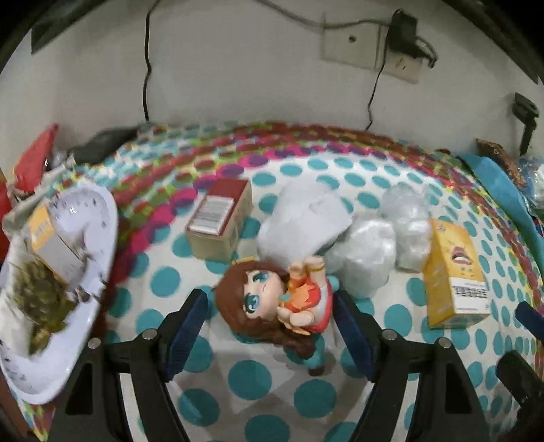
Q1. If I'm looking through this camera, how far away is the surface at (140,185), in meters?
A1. 0.209 m.

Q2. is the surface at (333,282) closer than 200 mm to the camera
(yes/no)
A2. yes

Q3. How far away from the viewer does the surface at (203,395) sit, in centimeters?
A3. That's 8.9 cm.

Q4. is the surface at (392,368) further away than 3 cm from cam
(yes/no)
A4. yes

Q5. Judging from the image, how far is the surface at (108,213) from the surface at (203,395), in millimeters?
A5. ~169 mm

